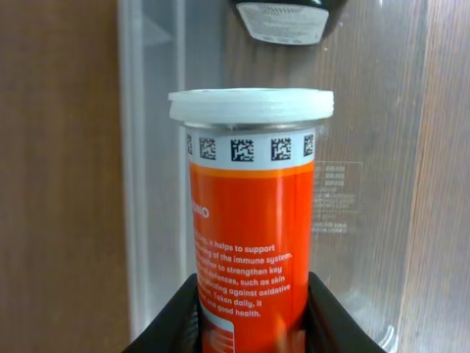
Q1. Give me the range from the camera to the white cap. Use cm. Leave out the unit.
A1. 6.2

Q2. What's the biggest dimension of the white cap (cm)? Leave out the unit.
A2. 3.4

